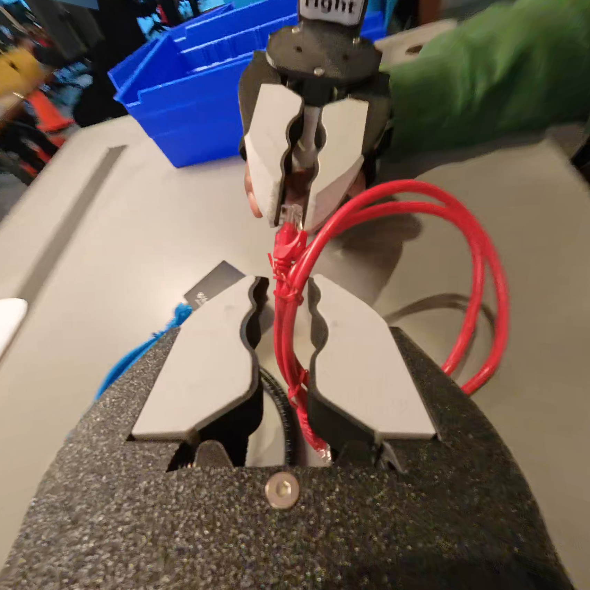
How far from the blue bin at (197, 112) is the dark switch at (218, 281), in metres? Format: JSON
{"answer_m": 0.241}

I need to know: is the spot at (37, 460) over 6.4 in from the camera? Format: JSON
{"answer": true}

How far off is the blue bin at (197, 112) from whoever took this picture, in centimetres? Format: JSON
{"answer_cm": 34.2}

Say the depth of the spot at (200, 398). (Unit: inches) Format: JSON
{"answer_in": 2.7}

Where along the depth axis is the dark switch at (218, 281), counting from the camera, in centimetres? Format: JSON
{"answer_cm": 24.0}

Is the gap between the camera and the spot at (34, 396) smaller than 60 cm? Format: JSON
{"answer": true}

